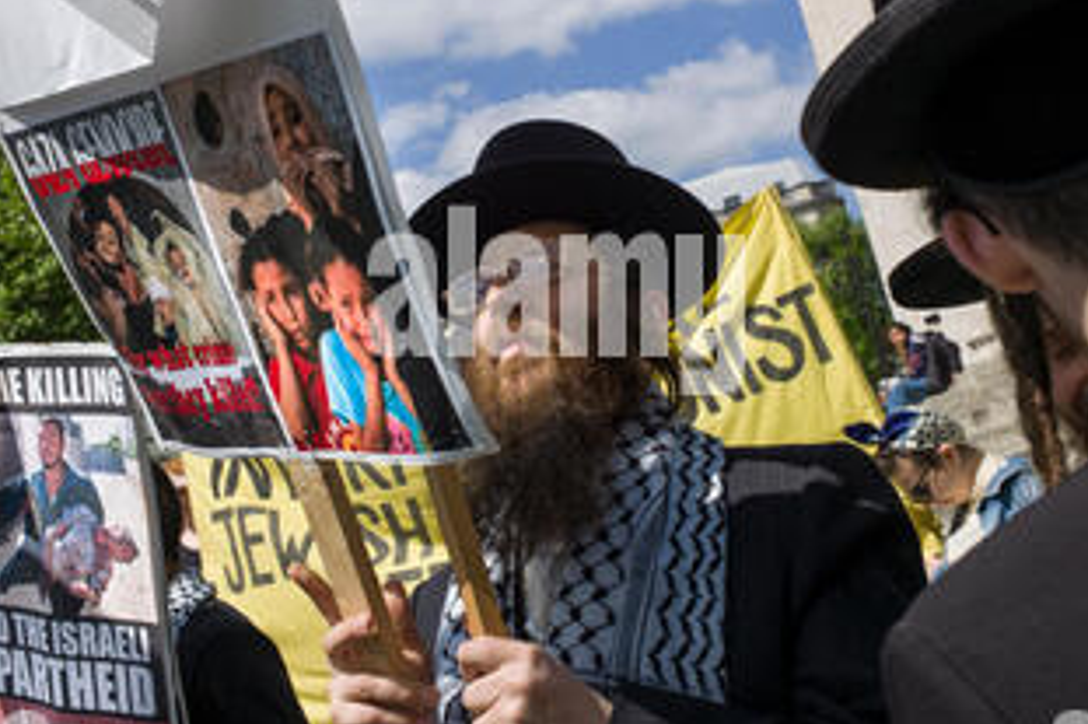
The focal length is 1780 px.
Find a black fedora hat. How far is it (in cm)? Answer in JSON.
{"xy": [568, 194], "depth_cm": 232.9}
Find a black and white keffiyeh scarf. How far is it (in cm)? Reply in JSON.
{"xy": [610, 603], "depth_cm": 192.6}
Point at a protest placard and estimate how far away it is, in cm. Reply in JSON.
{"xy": [47, 554], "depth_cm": 230.6}
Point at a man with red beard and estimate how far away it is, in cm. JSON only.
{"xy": [631, 550], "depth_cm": 192.3}
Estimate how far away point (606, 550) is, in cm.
198.1
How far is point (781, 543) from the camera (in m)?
1.827
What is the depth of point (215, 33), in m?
1.733
